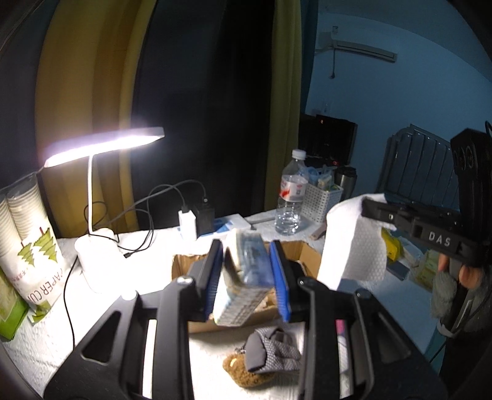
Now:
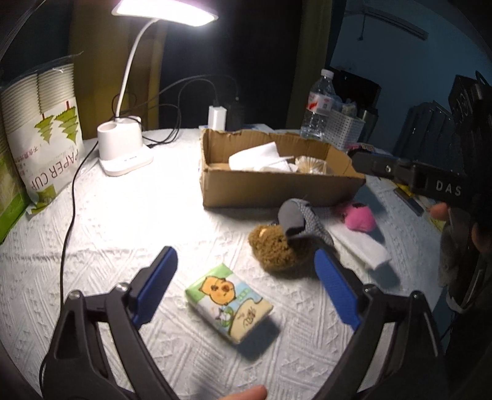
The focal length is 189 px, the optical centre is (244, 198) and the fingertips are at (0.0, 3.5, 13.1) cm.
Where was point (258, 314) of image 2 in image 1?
out of view
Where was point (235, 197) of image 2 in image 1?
[208, 326]
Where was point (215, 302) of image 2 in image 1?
out of view
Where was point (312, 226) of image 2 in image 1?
[271, 363]
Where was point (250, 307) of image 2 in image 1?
out of view
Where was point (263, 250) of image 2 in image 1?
[234, 376]
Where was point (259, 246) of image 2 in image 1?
[231, 372]
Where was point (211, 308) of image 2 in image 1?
out of view
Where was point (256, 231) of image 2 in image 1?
[228, 361]
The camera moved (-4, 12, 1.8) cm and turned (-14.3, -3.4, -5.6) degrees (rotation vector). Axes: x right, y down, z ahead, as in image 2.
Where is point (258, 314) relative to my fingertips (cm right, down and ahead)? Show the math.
Same point in image 1: out of view, so can't triangulate
Depth by eye ≈ 13.1 cm
Right of the camera ≈ 1.2 cm
Down from the camera ≈ 9.2 cm
Offset = (right, down, depth) − fingertips = (1.2, 9.2, 13.1) − (0.0, 3.5, 13.1) = (1.2, 5.7, 0.0) cm
Would closing now pinch that exact spot? no
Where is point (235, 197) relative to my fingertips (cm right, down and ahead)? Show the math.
Same point in image 1: (208, 326)
Lens distortion: too large to triangulate
Depth by eye ≈ 24.1 cm
Right of the camera = (x − centre x) × depth ÷ focal length = (235 − 244) × 24.1 ÷ 189 = -1.1 cm
Down from the camera = (y − centre y) × depth ÷ focal length = (197 − 198) × 24.1 ÷ 189 = -0.1 cm
Offset = (right, down, depth) − fingertips = (-1.1, -0.1, 24.1) − (0.0, 3.5, 13.1) = (-1.1, -3.6, 11.0) cm
Would closing now pinch that exact spot? no
